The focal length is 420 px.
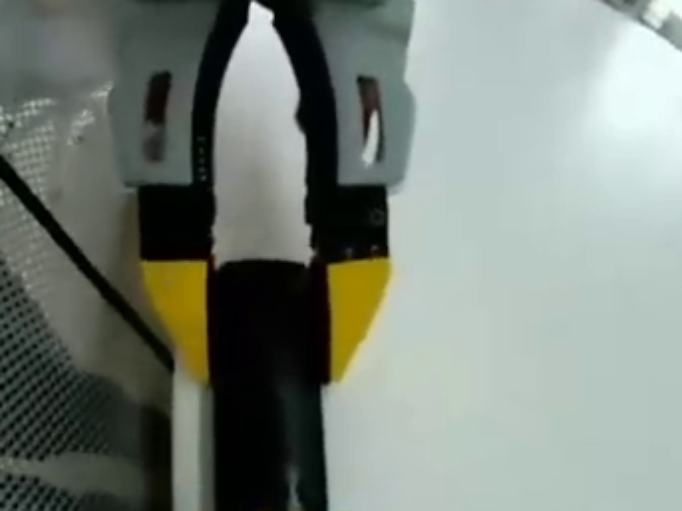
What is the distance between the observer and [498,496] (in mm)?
141

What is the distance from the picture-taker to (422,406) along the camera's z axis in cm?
15.4

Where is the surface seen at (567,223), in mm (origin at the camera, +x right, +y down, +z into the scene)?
(135, -23, 226)

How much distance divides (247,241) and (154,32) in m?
0.097

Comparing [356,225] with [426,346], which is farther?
[426,346]

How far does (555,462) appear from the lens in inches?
5.99

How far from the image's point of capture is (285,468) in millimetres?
117

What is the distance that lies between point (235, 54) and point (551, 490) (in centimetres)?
29.4

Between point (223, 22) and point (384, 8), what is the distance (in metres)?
0.046

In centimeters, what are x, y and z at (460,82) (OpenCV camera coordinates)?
(8.8, -12.5, 27.7)

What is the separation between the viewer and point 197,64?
0.104m

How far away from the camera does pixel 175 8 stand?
0.097 metres

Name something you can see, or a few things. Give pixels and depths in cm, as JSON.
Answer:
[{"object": "remote", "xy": [271, 378], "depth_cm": 13.1}]

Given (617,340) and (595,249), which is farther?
(595,249)

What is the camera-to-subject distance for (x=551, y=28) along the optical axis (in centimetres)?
40.8

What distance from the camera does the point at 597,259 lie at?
0.218 meters

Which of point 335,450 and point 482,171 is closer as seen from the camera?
point 335,450

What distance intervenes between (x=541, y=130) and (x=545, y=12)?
314 mm
